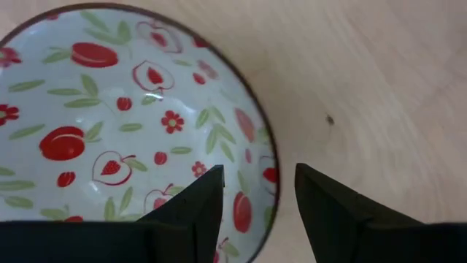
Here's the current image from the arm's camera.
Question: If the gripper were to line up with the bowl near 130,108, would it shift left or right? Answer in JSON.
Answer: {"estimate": "left"}

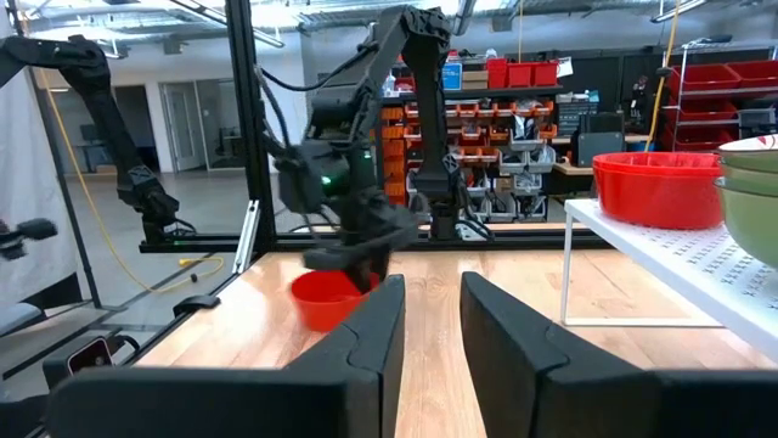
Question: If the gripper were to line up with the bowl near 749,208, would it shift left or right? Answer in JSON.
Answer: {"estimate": "right"}

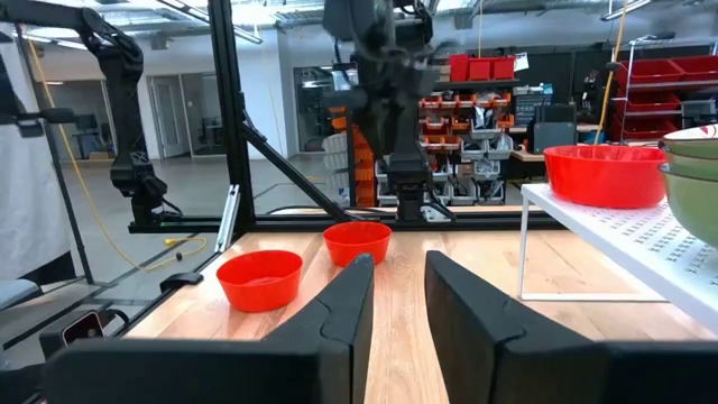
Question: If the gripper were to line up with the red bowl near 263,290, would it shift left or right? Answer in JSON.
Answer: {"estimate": "left"}

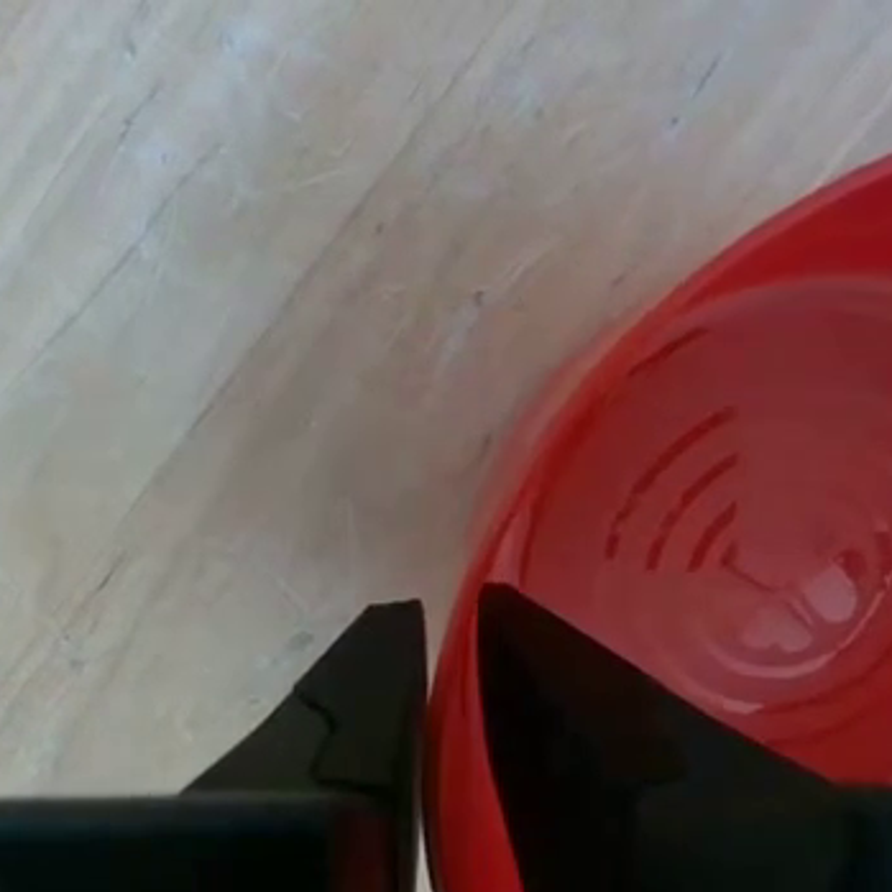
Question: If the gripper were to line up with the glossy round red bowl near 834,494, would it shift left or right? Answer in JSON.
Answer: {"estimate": "right"}

